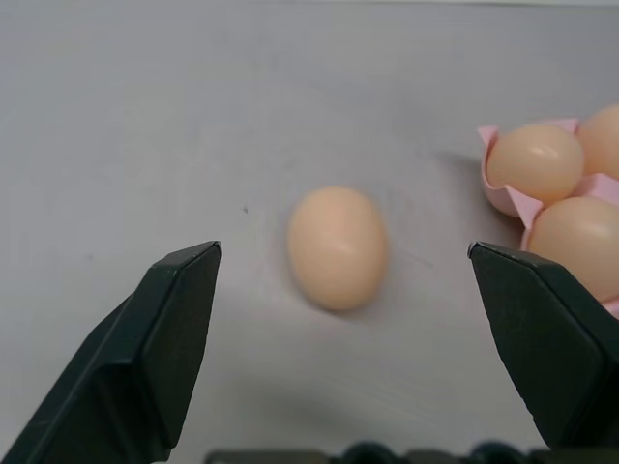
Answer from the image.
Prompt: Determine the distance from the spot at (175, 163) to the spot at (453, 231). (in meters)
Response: Best guess: 0.133 m.

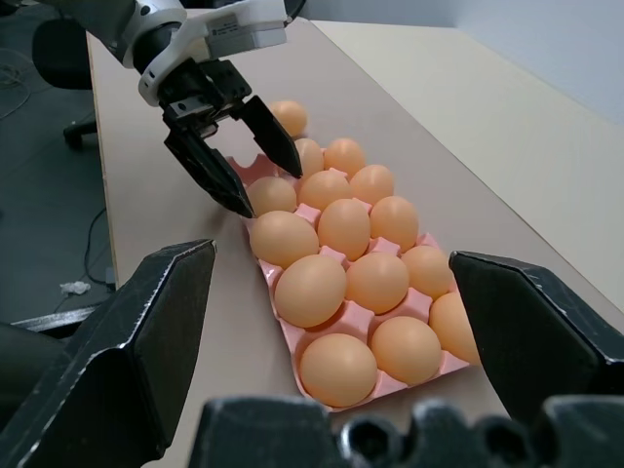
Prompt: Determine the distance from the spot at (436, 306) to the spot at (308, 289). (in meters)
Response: Best guess: 0.090 m.

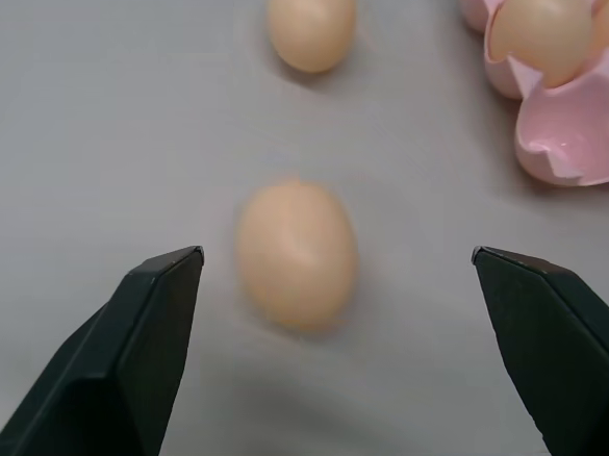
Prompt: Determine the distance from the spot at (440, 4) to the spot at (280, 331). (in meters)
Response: Best guess: 0.192 m.

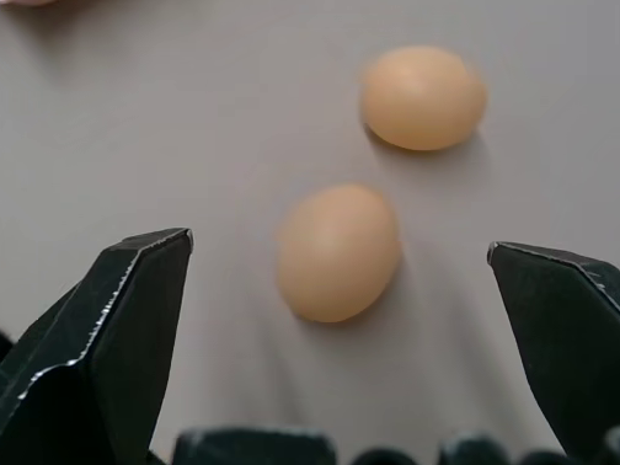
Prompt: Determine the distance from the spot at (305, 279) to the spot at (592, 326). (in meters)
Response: Best guess: 0.087 m.

